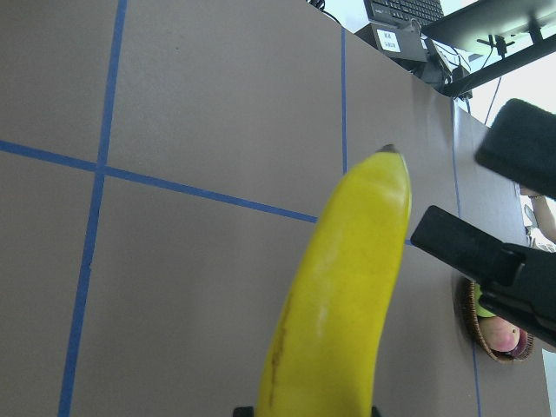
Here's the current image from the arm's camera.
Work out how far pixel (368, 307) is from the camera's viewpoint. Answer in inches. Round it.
around 6 inches
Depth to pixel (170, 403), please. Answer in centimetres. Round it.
around 43 centimetres
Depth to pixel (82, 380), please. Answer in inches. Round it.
around 15 inches
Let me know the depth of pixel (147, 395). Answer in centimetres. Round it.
around 42 centimetres
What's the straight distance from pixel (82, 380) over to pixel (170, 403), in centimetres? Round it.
around 10 centimetres
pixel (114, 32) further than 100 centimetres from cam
nope
